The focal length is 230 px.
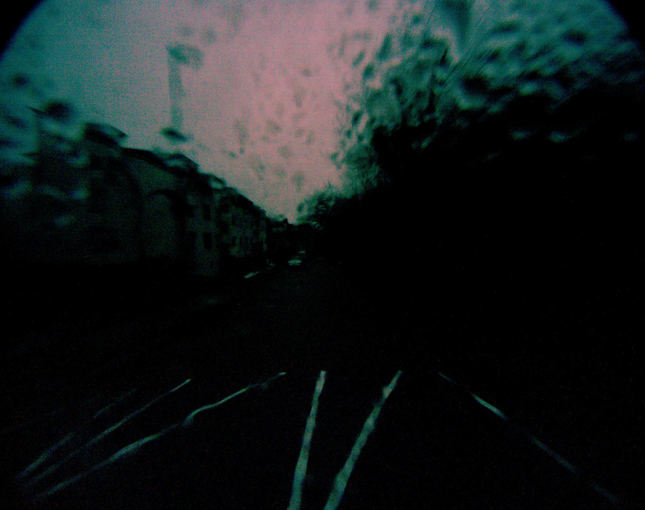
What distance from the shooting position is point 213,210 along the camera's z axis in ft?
75.4

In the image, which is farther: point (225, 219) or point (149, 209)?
point (225, 219)

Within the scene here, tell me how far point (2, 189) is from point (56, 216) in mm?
3806

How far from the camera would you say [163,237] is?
17370 millimetres

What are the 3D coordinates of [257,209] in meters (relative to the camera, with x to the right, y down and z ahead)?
(-12.06, -8.87, 41.50)

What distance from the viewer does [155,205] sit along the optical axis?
17.2m

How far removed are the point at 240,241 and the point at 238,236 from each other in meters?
1.14

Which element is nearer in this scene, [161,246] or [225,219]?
[161,246]

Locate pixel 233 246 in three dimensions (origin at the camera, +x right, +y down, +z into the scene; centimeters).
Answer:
(-1135, -144, 2840)

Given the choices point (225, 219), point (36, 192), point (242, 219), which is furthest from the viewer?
point (242, 219)

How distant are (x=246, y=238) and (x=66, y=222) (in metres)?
19.4

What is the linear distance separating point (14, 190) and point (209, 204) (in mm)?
11971

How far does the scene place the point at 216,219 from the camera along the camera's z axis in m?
23.5

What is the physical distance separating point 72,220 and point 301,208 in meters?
61.3

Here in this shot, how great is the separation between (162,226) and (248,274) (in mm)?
7633

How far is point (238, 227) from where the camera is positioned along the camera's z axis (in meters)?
30.4

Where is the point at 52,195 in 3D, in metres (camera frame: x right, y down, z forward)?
(-18.47, -4.20, 15.44)

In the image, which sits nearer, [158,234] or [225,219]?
[158,234]

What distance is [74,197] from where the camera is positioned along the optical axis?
1550cm

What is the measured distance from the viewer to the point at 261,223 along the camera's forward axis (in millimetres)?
43547

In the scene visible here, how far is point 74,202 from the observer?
15516 millimetres

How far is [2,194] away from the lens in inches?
603

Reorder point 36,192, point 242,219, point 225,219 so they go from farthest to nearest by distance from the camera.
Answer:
point 242,219 → point 225,219 → point 36,192
